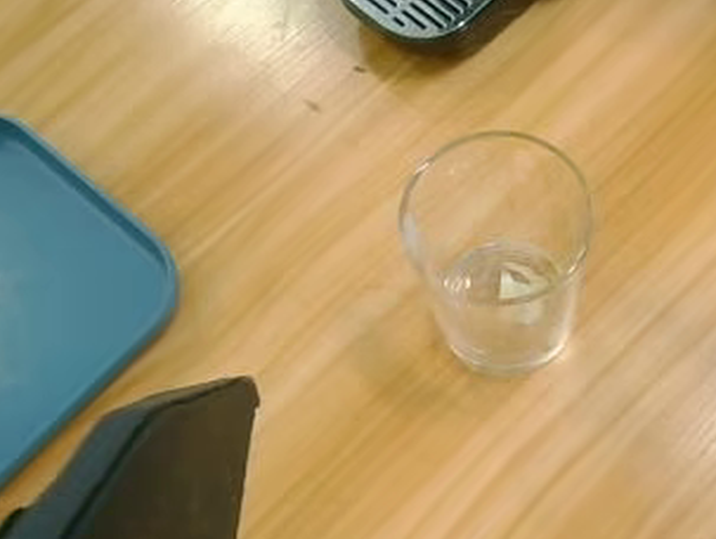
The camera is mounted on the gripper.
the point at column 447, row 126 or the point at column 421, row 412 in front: point at column 421, row 412
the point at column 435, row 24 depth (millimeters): 386
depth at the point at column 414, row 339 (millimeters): 339
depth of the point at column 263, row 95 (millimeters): 423
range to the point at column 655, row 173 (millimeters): 350
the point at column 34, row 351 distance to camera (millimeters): 378
